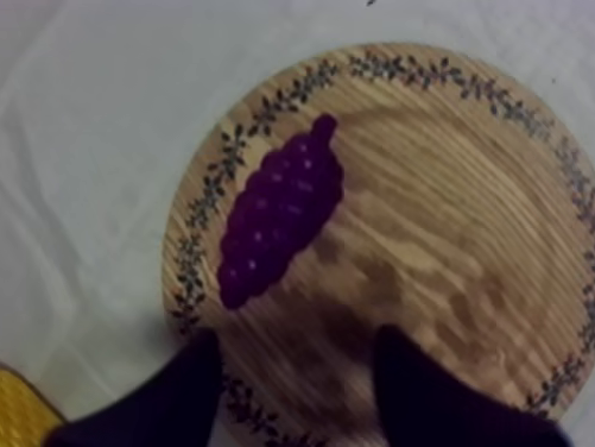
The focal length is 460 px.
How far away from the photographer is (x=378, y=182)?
318mm

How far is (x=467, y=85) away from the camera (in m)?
0.31

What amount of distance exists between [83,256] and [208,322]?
127 mm

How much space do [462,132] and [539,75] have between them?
0.271 feet

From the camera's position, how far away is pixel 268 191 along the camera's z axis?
1.073 feet

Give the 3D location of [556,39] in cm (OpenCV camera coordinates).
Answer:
(20.6, -14.6, 30.1)

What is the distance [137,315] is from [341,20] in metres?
0.28

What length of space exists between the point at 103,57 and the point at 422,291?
1.084ft

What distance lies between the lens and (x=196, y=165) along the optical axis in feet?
1.10

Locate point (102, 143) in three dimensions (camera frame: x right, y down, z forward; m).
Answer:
(-0.164, -0.068, 0.360)

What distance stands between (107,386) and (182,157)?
0.20m

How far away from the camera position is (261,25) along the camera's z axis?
34.3 centimetres

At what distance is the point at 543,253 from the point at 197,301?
25.1cm

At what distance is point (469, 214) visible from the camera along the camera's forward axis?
0.995 feet

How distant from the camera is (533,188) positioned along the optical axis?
0.29 m

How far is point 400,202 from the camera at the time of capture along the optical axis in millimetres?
314

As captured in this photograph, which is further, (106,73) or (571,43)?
(106,73)

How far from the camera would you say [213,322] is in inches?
12.78

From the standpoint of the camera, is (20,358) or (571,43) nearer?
(571,43)

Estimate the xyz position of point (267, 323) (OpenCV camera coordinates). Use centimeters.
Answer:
(-2.1, 7.1, 31.9)
